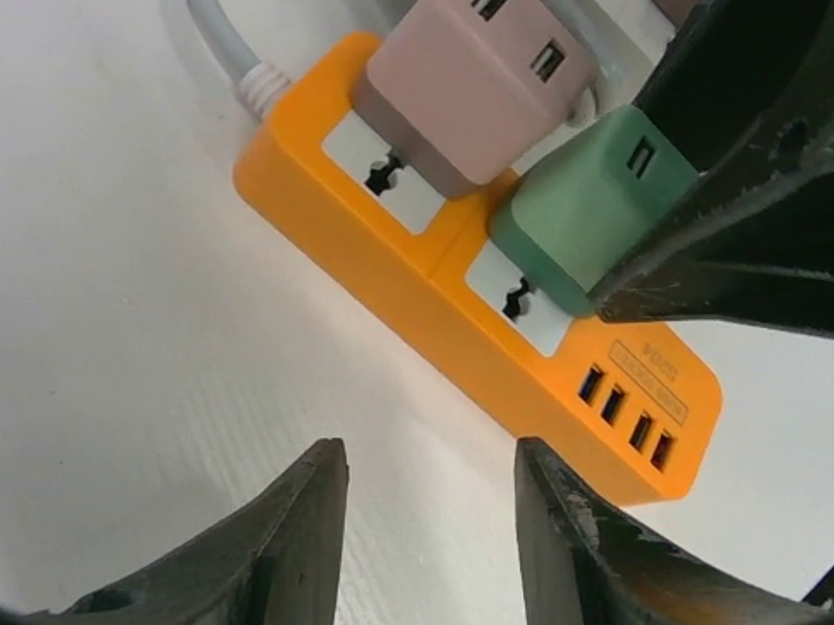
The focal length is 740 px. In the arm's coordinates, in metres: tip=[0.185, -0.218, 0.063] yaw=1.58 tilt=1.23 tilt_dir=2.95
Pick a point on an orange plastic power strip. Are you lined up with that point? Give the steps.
Orange plastic power strip: pixel (440, 299)
Going straight down, the gripper lands at: (329, 485)
Error right in the image: about 0.016 m
Error up in the image: about 0.045 m
Image right, in the arm's axes = (cos(yaw), sin(yaw)) = (cos(1.58), sin(1.58)) = (-0.009, 1.000)
Image up, in the arm's axes = (-sin(yaw), cos(yaw)) = (-1.000, -0.009)
Move = error right * image right + error up * image up = 0.016 * (-0.009, 1.000) + 0.045 * (-1.000, -0.009) = (-0.045, 0.016) m
Target = tip + move = (0.185, -0.218) + (-0.045, 0.016) = (0.140, -0.202) m
Length of the move = sqrt((-0.045)^2 + 0.016^2) = 0.048 m
Lined up (within 0.02 m)? 0.048 >= 0.02, so no
